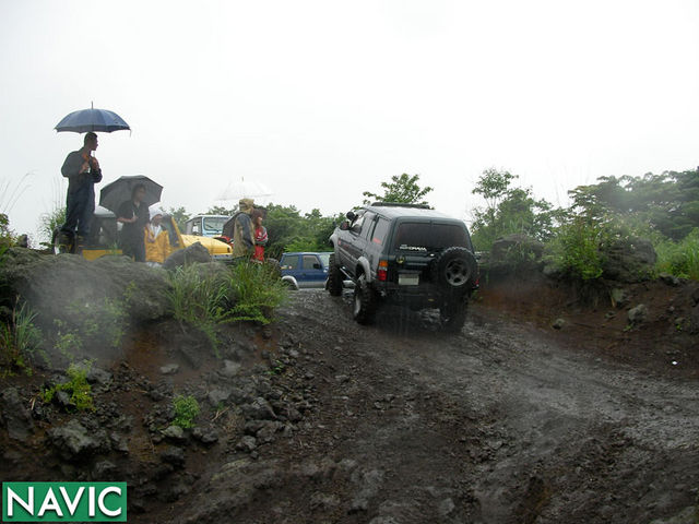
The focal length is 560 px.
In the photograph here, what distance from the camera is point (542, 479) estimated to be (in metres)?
4.86

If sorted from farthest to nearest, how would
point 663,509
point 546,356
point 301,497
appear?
1. point 546,356
2. point 301,497
3. point 663,509

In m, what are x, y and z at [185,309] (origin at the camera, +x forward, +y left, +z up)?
(6.75, 1.97, -0.57)

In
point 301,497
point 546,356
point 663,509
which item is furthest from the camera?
point 546,356

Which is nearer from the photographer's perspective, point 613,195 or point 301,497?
point 301,497

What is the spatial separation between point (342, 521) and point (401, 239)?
539cm

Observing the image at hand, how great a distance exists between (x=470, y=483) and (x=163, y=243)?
658 centimetres

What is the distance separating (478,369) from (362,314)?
2.35 meters

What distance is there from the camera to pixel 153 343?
6.38 metres

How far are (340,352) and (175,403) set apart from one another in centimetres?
283

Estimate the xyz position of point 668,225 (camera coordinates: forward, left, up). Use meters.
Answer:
(16.88, -9.58, 1.10)

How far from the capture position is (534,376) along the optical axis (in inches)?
297

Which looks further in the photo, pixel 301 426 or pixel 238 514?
pixel 301 426

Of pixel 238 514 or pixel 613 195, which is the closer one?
pixel 238 514

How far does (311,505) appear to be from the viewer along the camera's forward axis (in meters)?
4.66

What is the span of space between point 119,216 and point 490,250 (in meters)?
7.99

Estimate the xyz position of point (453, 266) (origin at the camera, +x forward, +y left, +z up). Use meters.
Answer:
(9.00, -1.67, -0.08)

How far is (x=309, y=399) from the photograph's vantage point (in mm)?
6418

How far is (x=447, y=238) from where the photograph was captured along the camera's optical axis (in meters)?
9.42

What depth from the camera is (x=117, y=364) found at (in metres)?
5.82

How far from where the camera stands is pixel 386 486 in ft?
16.1

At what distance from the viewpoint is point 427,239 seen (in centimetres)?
935

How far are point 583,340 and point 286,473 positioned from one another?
20.0 feet
